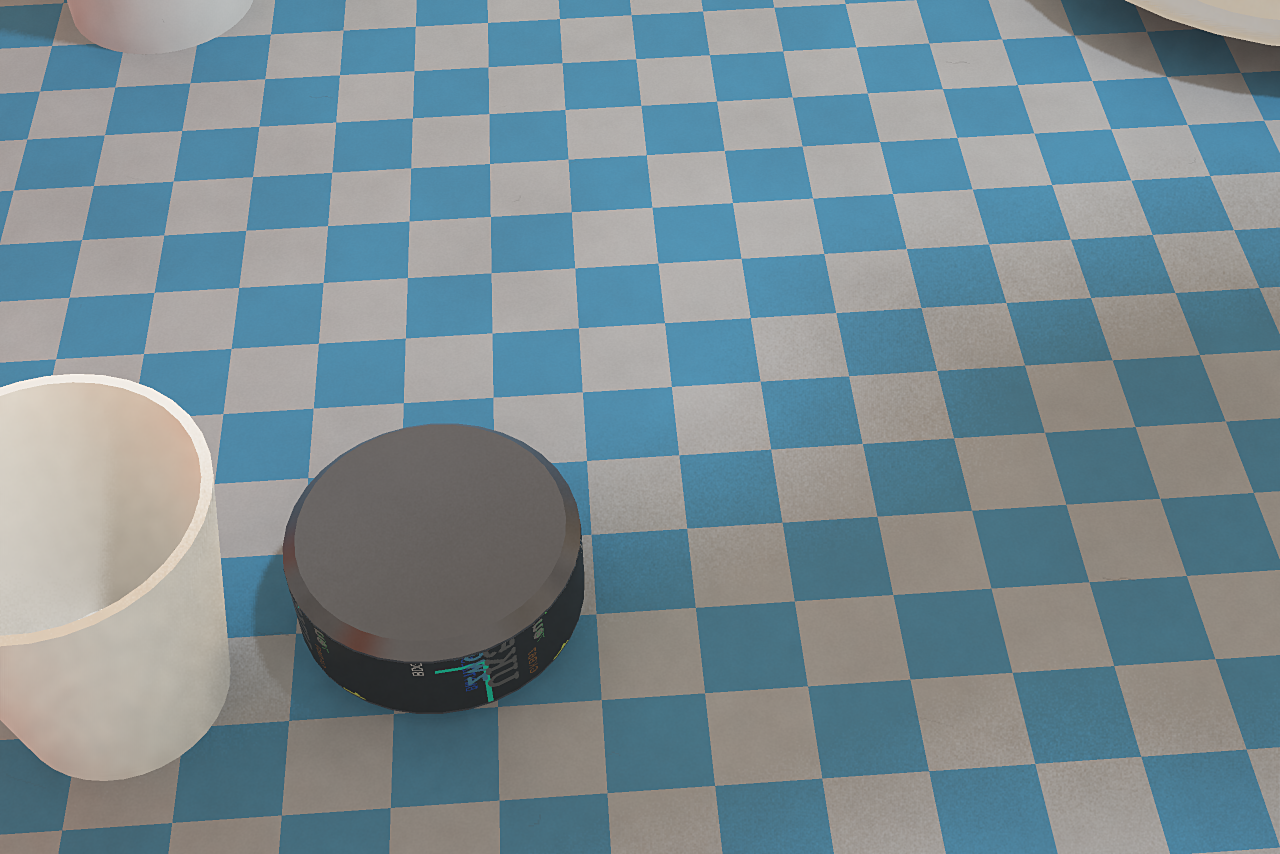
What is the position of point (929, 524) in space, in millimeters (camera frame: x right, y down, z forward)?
(89, 30, 518)

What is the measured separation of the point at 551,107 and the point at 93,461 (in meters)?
0.26

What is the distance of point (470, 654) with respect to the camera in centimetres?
45.3

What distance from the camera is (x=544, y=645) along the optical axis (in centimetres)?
47.3

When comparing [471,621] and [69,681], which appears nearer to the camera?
[69,681]

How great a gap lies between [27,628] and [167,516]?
5.5 cm

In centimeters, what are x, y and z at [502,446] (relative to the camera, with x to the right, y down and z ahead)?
(-4.1, 0.6, 49.6)

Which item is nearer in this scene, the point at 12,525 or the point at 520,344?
the point at 12,525

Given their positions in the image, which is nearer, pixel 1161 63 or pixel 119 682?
pixel 119 682

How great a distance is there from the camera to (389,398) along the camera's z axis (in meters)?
0.56

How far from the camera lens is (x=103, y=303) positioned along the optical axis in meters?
0.59

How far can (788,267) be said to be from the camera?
1.948 ft

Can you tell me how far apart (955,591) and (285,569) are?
19.6cm

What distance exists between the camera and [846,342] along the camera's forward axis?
56.9 cm

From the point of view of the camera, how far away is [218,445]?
0.54 meters

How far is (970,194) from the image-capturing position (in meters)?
0.62

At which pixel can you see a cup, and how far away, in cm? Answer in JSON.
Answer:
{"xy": [86, 549], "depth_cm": 48.2}

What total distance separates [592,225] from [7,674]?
279 millimetres
